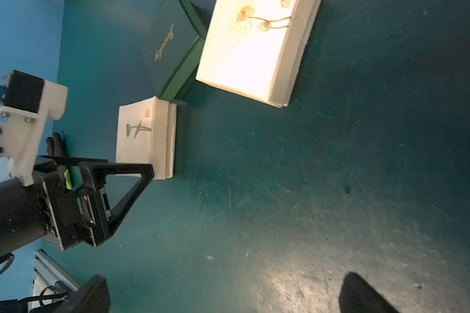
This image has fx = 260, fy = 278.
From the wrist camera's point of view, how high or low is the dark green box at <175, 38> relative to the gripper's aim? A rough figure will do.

Up by 6 cm

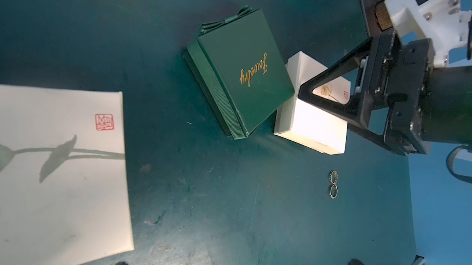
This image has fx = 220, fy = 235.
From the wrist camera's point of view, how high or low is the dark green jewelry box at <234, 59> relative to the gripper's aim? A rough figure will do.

Up by 6 cm

